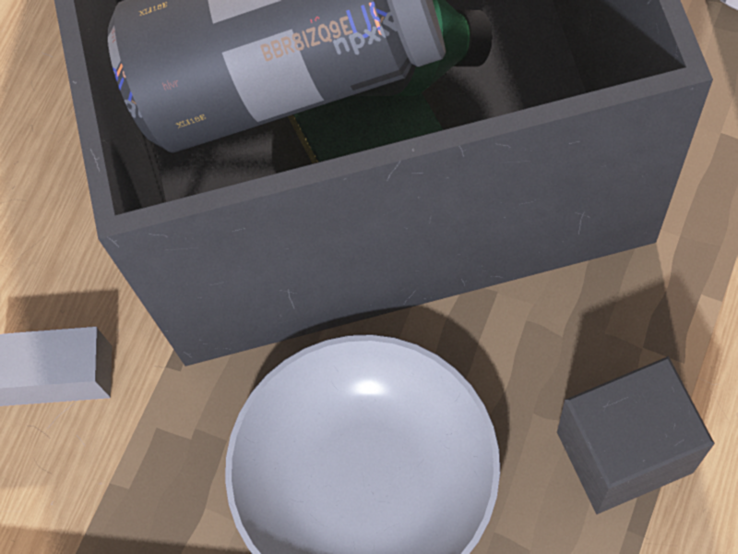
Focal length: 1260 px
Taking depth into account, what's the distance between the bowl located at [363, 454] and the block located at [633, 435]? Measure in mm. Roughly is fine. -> 141
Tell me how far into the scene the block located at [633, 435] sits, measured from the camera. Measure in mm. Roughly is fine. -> 575
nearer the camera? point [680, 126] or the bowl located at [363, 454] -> point [680, 126]
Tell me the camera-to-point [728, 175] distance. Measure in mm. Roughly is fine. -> 687
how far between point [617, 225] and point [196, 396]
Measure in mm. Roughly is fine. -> 235
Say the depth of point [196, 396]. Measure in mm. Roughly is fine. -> 663
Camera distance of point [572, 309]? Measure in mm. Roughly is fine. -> 666
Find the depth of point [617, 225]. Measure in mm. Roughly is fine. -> 640
